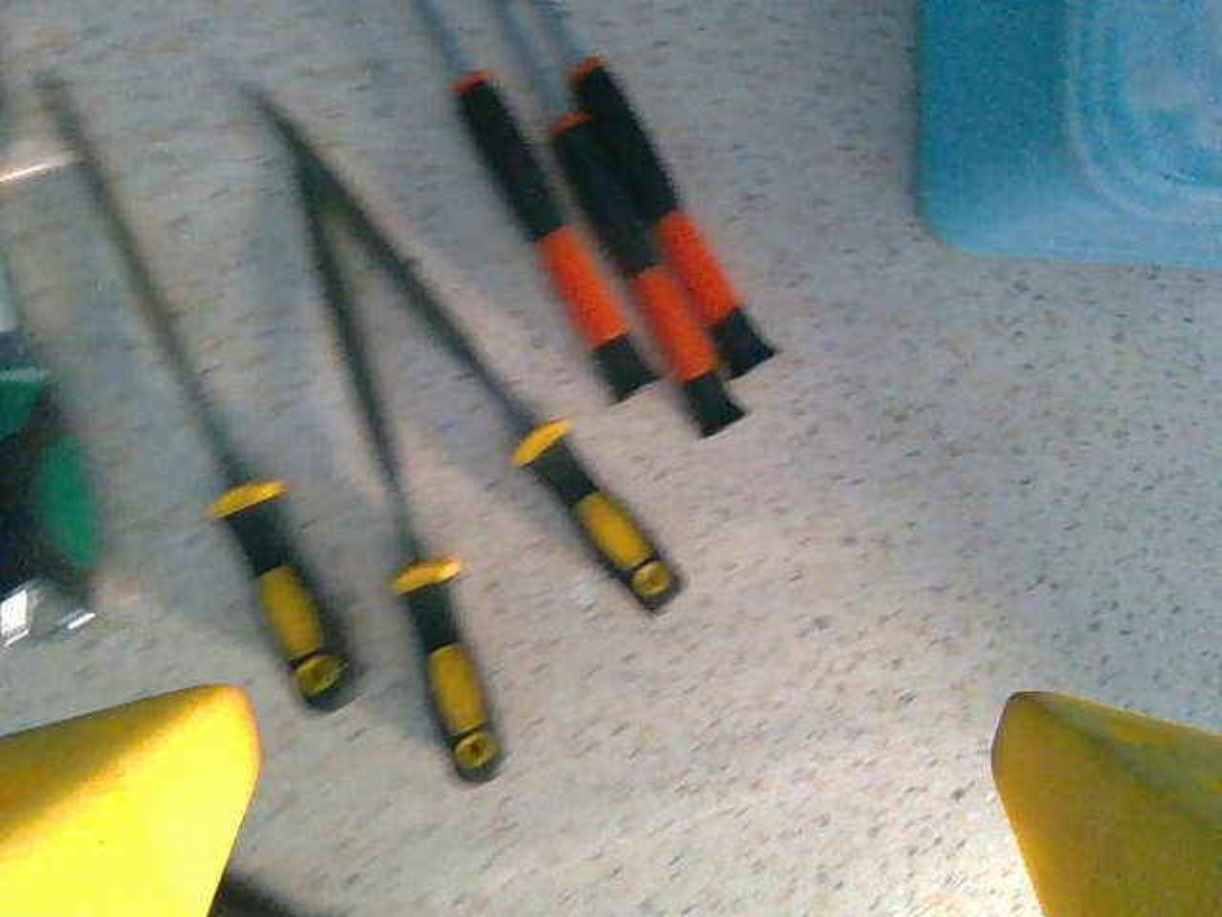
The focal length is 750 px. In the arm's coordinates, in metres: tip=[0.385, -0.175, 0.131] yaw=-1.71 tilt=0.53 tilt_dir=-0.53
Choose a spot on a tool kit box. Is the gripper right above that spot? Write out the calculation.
Tool kit box: pixel (1072, 113)
Where the gripper would land: (532, 584)
Offset right in the picture ≈ 0.108 m
Offset up in the picture ≈ 0.109 m
Picture right, in the arm's axes = (cos(yaw), sin(yaw)) = (cos(-1.71), sin(-1.71)) = (-0.139, -0.990)
Picture up, in the arm's axes = (-sin(yaw), cos(yaw)) = (0.990, -0.139)
Move = offset right × picture right + offset up × picture up = 0.108 × (-0.139, -0.990) + 0.109 × (0.990, -0.139) = (0.093, -0.122) m
Target = tip + move = (0.385, -0.175) + (0.093, -0.122) = (0.478, -0.297) m
Length of the move = √(0.093² + (-0.122)²) = 0.153 m
Lined up (within 0.02 m)? 0.153 ≥ 0.02, so no
